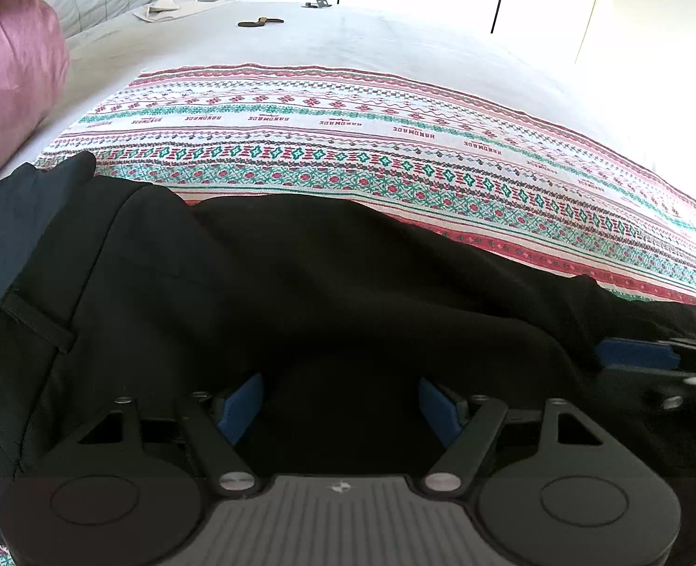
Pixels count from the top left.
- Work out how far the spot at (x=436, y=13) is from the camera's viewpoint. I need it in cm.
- 135.5 centimetres
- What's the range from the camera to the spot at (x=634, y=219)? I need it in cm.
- 28.3 centimetres
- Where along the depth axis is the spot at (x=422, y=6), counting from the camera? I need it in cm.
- 133.6 centimetres
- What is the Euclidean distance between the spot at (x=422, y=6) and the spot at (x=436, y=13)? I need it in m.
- 0.083 metres
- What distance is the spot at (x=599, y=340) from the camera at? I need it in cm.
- 15.8 centimetres
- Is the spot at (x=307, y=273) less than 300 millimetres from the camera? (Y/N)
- Y
